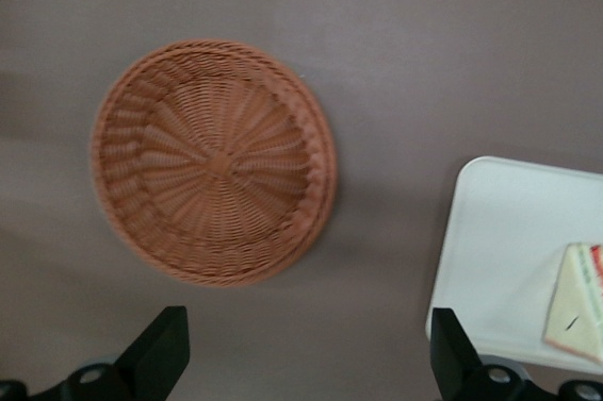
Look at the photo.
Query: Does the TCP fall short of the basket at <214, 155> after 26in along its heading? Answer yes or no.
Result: no
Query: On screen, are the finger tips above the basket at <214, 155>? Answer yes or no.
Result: no
